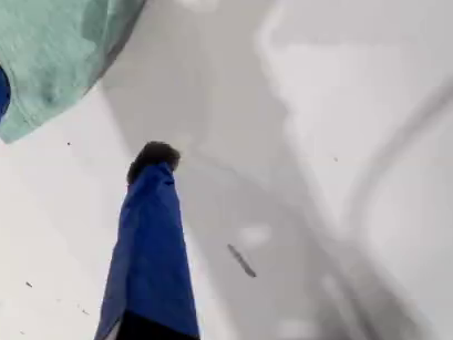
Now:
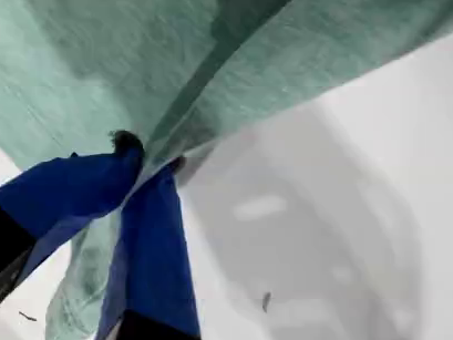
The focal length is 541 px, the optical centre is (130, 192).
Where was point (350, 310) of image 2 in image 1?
[235, 189]
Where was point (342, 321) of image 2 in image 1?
[231, 205]
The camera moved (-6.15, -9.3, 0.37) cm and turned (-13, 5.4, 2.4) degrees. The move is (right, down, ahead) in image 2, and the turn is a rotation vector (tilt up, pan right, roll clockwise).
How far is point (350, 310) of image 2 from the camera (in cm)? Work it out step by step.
Match in image 1: (235, 189)
Lens distortion: small
With the camera's turn undone = (235, 189) rotated by (13, -5.4, -2.4) degrees = (182, 61)
Disparity in y = 61 - 310 = -249 px
Pixels from centre = 61 - 192 = -131 px
Depth = (focal length × move down - pixels from centre × move ahead) / disparity = (541 × (-9.3) - (-131) × 0.37) / (-249) = (-5031.3 - (-48.47)) / (-249) = -4982.83 / (-249) = 20.0 cm
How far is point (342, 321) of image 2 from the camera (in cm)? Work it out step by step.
Match in image 1: (231, 205)
Lens distortion: small
With the camera's turn undone = (231, 205) rotated by (13, -5.4, -2.4) degrees = (178, 78)
Disparity in y = 78 - 321 = -243 px
Pixels from centre = 78 - 192 = -114 px
Depth = (focal length × move down - pixels from centre × move ahead) / disparity = (541 × (-9.3) - (-114) × 0.37) / (-243) = (-5031.3 - (-42.18)) / (-243) = -4989.12 / (-243) = 20.5 cm
